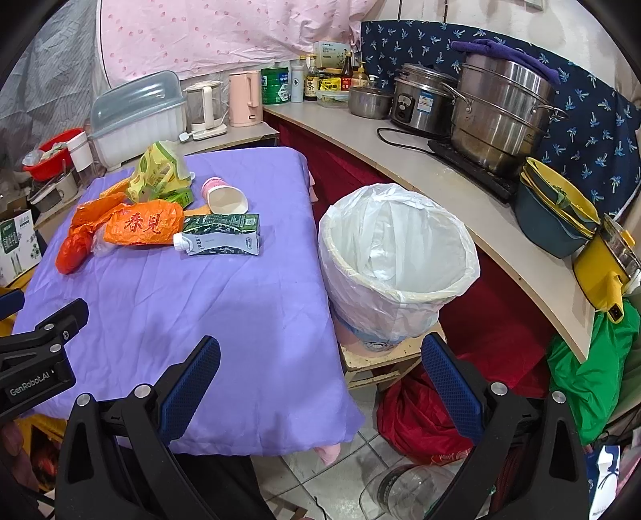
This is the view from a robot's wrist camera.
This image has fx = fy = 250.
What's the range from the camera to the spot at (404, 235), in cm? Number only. 49.1
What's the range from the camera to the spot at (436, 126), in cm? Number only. 69.4
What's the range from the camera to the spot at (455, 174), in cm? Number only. 55.0
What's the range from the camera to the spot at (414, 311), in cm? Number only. 31.8
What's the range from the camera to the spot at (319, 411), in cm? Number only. 23.1
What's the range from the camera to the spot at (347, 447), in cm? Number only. 75.2
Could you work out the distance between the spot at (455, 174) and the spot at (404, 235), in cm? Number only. 26.1
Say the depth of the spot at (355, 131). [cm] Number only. 69.0
